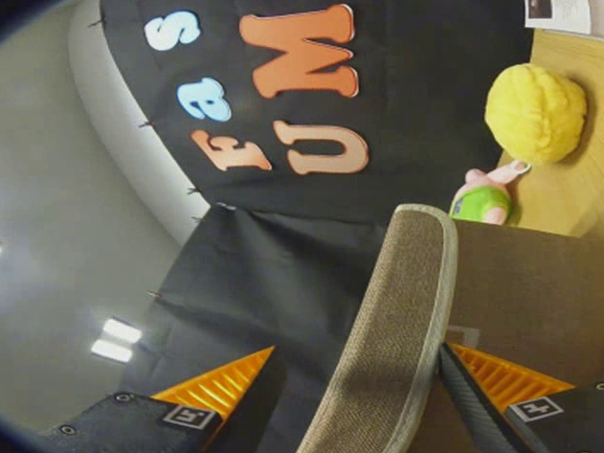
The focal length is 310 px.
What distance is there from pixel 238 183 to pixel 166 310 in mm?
688

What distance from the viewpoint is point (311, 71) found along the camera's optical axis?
0.780 m

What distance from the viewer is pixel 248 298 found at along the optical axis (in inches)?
46.79

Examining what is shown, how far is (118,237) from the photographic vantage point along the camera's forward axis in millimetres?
1505

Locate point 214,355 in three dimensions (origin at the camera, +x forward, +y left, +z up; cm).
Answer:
(104.4, 34.4, -53.6)

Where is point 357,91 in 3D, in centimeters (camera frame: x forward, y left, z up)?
(78.5, -13.7, 43.1)

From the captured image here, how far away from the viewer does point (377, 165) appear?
3.252 ft

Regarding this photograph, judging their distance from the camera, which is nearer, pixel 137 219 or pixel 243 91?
pixel 243 91

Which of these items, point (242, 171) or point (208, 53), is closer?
point (208, 53)

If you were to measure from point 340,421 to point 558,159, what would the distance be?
14.29 inches

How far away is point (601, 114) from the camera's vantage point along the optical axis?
173 mm

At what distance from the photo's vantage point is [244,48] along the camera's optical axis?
0.770 metres

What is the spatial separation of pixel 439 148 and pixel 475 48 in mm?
376

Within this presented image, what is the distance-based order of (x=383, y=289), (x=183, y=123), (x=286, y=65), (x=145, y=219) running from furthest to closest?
(x=145, y=219), (x=183, y=123), (x=286, y=65), (x=383, y=289)

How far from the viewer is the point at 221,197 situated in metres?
1.471

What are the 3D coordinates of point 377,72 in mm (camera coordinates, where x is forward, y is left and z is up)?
(710, -176, 466)

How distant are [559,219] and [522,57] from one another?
21.02 inches

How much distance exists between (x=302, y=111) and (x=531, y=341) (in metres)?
0.932

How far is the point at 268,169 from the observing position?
119.6 cm

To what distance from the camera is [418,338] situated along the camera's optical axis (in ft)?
0.398

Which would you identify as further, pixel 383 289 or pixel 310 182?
pixel 310 182

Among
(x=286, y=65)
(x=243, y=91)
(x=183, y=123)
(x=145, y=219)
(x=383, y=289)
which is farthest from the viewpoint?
(x=145, y=219)

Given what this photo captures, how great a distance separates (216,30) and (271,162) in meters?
0.599
